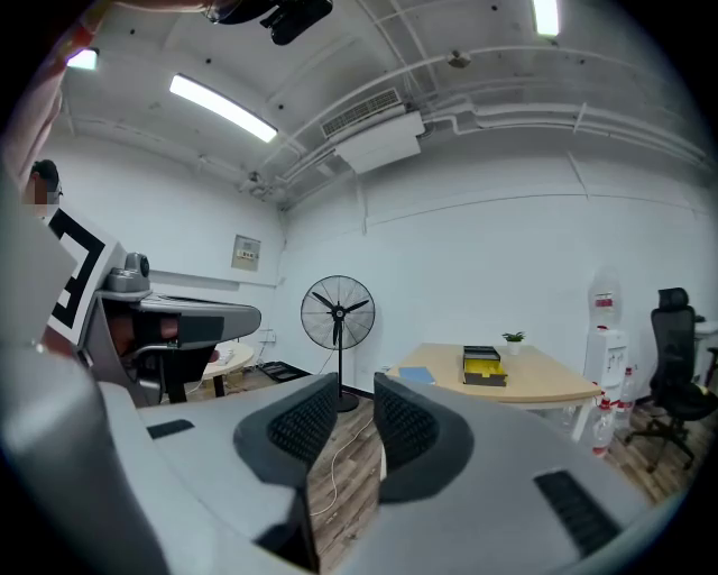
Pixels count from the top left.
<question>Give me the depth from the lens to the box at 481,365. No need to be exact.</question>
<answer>0.7 meters.</answer>
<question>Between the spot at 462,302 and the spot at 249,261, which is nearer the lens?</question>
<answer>The spot at 462,302.</answer>
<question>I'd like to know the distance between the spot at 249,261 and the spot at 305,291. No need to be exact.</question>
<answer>1.0 meters.</answer>
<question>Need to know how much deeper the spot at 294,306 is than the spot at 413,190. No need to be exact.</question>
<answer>0.8 meters.</answer>
